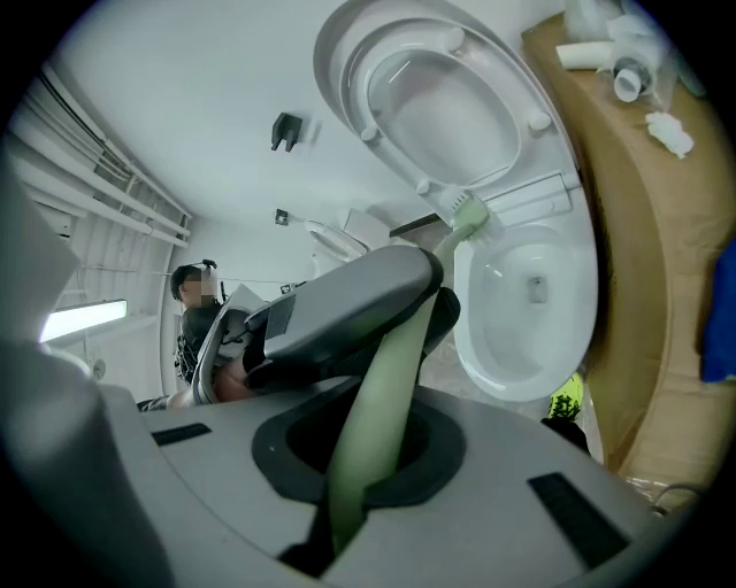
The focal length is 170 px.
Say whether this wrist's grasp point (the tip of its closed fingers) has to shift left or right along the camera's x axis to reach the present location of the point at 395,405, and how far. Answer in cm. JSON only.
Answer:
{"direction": "right", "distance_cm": 2.0}

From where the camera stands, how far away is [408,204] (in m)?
1.15

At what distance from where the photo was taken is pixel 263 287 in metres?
2.69

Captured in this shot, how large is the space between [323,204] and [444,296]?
1560mm

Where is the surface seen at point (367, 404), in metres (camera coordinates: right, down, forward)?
(0.001, 0.050, 0.069)

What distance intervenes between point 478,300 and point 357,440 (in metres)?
0.55

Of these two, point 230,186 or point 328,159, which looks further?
point 230,186

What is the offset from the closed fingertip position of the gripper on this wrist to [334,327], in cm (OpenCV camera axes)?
(-0.8, -3.6, -2.5)

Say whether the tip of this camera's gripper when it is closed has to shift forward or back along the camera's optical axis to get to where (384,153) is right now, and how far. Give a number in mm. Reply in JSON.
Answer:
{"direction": "forward", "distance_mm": 261}

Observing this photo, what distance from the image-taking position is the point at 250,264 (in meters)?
2.56

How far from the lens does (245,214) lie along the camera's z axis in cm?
184.8

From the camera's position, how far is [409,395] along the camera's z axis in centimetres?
7.2

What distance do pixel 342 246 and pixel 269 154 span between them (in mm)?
794

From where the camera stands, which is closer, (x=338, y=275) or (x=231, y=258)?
(x=338, y=275)

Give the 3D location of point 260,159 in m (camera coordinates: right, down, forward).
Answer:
(-0.712, -0.910, 0.904)

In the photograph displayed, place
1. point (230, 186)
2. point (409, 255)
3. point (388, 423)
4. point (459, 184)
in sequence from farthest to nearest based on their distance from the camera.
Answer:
point (230, 186) > point (459, 184) > point (409, 255) > point (388, 423)

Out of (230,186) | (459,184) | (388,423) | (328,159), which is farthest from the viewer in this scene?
(230,186)

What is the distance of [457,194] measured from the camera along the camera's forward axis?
1.379 ft

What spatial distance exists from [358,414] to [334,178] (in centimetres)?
128.1

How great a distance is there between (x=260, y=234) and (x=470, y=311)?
297.5 centimetres

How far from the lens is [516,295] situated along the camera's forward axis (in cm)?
49.2

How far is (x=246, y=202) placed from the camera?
5.096ft

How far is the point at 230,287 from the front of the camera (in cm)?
247.5

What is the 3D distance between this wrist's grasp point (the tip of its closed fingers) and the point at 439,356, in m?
1.07

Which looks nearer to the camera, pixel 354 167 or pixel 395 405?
pixel 395 405

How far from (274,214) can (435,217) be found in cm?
167.3

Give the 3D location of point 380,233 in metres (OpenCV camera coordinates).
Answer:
(0.105, -0.415, 1.189)
